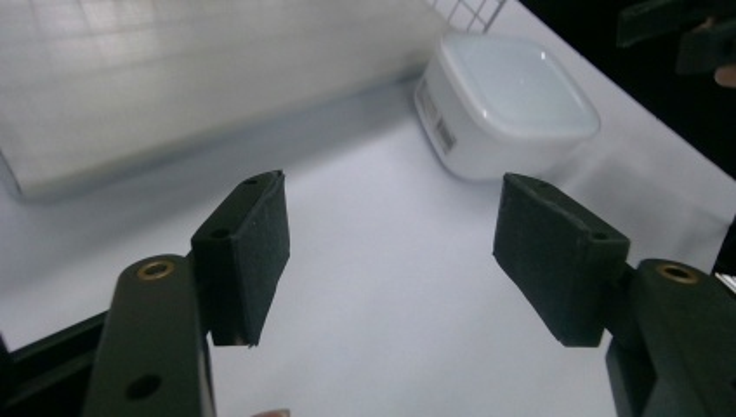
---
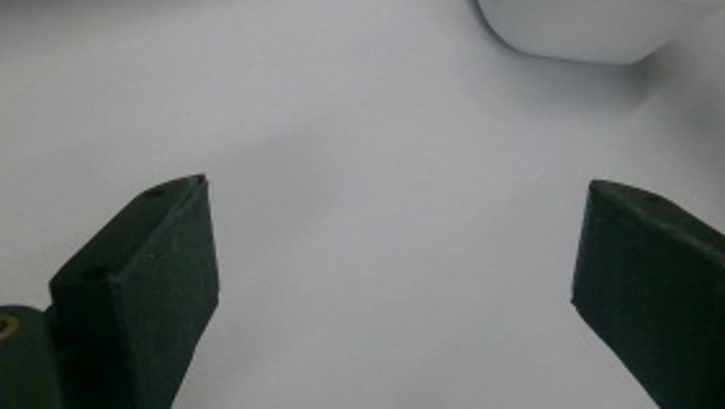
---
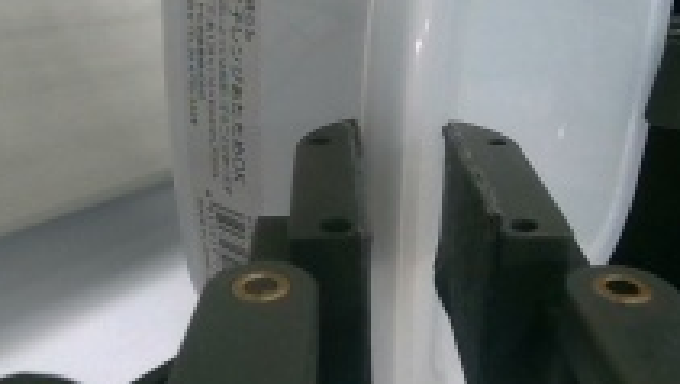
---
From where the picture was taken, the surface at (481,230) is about 87 millimetres away.
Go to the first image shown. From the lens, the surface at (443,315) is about 238 millimetres away.
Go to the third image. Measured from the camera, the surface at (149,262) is 348 millimetres away.
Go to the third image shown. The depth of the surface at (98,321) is 315 millimetres.
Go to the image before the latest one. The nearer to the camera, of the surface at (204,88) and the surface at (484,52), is the surface at (204,88).
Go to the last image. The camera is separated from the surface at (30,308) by 301 millimetres.
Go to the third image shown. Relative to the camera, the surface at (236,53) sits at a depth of 156 millimetres.
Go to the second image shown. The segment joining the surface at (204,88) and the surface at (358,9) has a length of 82 millimetres.
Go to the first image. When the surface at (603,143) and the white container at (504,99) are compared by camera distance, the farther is the surface at (603,143).
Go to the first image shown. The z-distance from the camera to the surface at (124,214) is 206 millimetres.
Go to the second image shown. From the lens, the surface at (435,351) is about 185 millimetres away.
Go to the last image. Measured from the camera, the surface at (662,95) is 194 millimetres away.
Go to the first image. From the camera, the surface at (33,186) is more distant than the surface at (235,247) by 113 millimetres.
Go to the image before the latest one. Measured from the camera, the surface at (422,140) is 221 millimetres away.
